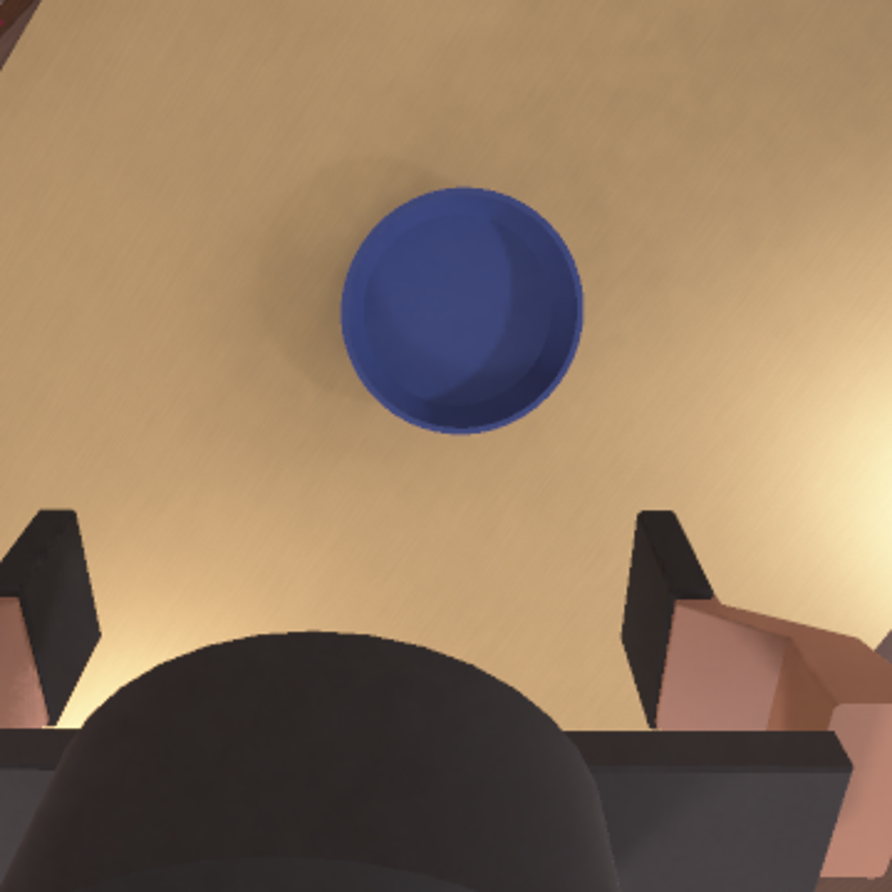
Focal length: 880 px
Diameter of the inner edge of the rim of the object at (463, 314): 0.08 m
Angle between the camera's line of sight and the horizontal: 76 degrees
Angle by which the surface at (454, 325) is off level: 0 degrees
